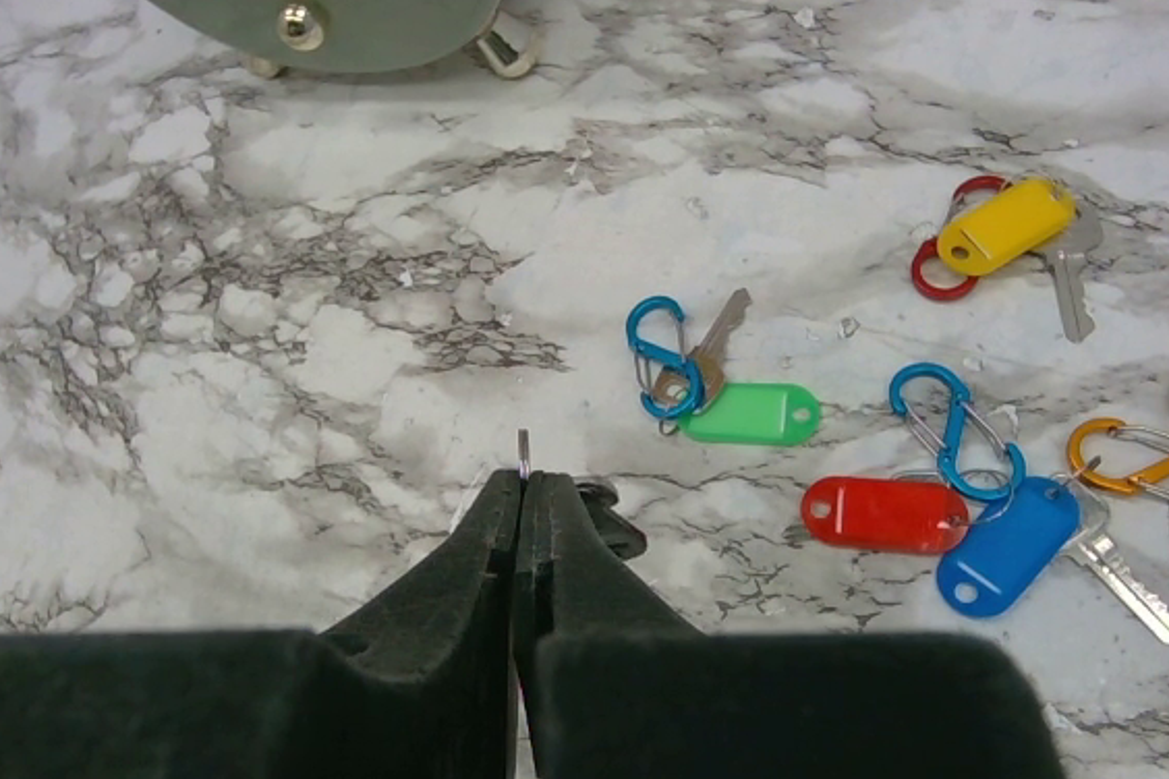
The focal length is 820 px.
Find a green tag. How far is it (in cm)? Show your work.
Pixel: (753, 413)
Opposite edges: (703, 412), (819, 416)
Size in pixels = √((819 − 703)² + (416 − 412)²) = 116 px
Real size ≈ 3.9 cm
Distance from the camera = focal length × real size ÷ size in pixels = 820 × 3.9 ÷ 116 = 27.6 cm
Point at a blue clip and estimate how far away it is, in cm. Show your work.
Pixel: (946, 446)
Opposite edges: (902, 368), (1008, 496)
Size in pixels = √((1008 − 902)² + (496 − 368)²) = 166 px
Real size ≈ 5.1 cm
Distance from the camera = focal length × real size ÷ size in pixels = 820 × 5.1 ÷ 166 = 25.2 cm
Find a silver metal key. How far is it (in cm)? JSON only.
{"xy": [1066, 253], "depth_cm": 27.0}
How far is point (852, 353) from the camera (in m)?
0.280
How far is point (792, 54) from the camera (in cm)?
34.1
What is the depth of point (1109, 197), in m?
0.274
